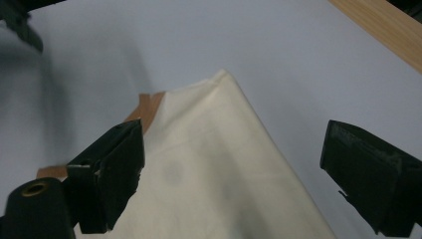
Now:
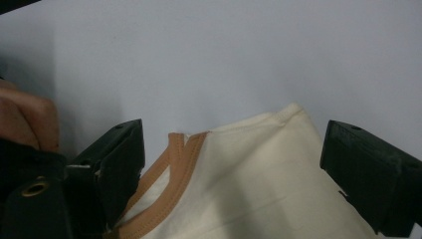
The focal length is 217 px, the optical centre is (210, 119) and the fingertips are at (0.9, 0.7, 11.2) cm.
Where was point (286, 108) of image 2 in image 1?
[218, 73]
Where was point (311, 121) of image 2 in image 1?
[235, 81]
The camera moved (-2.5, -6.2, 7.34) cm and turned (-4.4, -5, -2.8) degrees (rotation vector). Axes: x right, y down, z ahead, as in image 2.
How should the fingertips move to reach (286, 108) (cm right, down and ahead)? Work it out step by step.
Match in image 1: (218, 73)
Lens distortion: small
With the camera's turn undone = (218, 73) rotated by (4.4, 5, 2.8) degrees = (240, 56)
Parallax in y = 56 − 108 = -52 px
Pixels from centre = 56 − 119 = -63 px
Depth = (focal length × move down − pixels from centre × move ahead) / parallax = (217 × (-6.2) − (-63) × 7.34) / (-52) = (-1345.4 − (-462.42)) / (-52) = -882.98 / (-52) = 17.0 cm
Right of the camera = (x − centre x) × depth / focal length = (286 − 210) × 17.0 / 217 = 6.0 cm
Down from the camera = (y − centre y) × depth / focal length = (108 − 119) × 17.0 / 217 = -0.9 cm
From the fingertips = (right, down, depth) − fingertips = (6.0, -0.9, 17.0) − (0.9, 0.7, 11.2) = (5.1, -1.6, 5.8) cm
If I closed now, would that point be between the fingertips? no
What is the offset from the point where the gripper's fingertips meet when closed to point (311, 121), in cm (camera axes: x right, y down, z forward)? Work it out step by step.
Match in image 1: (235, 81)
Lens distortion: small
With the camera's turn undone = (235, 81) rotated by (4.4, 5, 2.8) degrees = (257, 65)
Parallax in y = 65 − 121 = -56 px
Pixels from centre = 65 − 119 = -54 px
Depth = (focal length × move down − pixels from centre × move ahead) / parallax = (217 × (-6.2) − (-54) × 7.34) / (-56) = (-1345.4 − (-396.36)) / (-56) = -949.04 / (-56) = 16.9 cm
Right of the camera = (x − centre x) × depth / focal length = (311 − 210) × 16.9 / 217 = 7.9 cm
Down from the camera = (y − centre y) × depth / focal length = (121 − 119) × 16.9 / 217 = 0.2 cm
From the fingertips = (right, down, depth) − fingertips = (7.9, 0.2, 16.9) − (0.9, 0.7, 11.2) = (7.0, -0.5, 5.7) cm
If I closed now, would that point be between the fingertips? no
